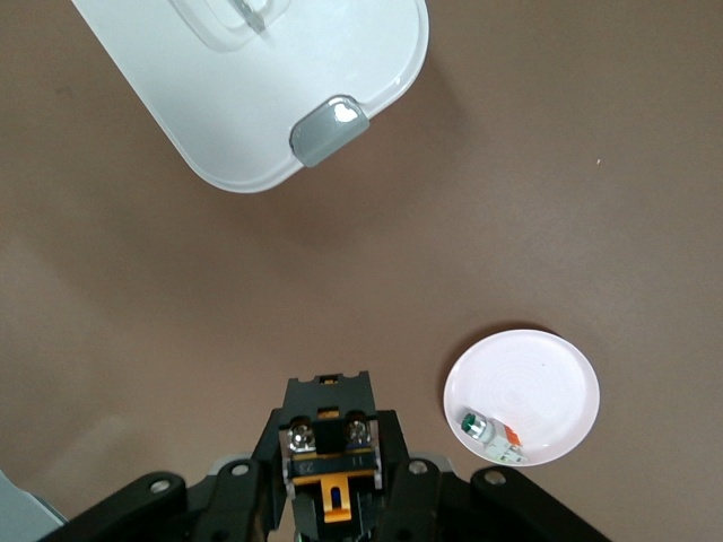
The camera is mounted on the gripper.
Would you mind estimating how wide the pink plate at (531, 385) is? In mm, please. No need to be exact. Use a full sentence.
Side to side, the width of the pink plate at (531, 385) is about 182 mm.
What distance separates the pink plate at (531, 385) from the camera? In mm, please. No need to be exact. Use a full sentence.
The camera sees the pink plate at (531, 385) at a depth of 541 mm.
